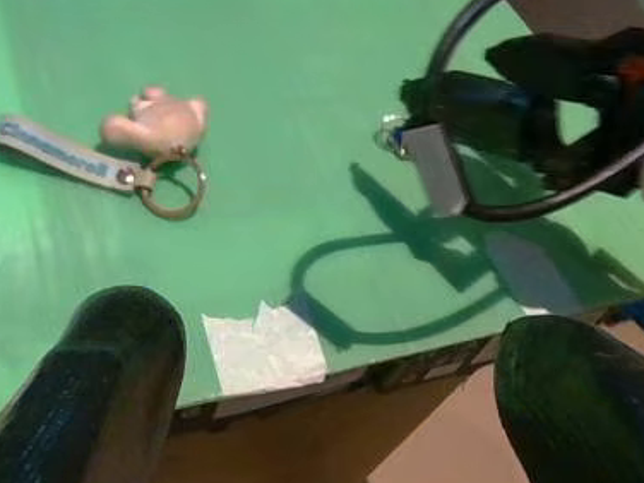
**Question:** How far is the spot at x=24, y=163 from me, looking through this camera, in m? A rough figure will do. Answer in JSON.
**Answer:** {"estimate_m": 0.29}

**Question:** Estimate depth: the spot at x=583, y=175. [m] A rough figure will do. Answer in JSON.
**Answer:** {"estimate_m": 0.28}

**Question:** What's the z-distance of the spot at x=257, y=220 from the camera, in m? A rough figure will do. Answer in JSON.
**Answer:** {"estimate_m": 0.31}

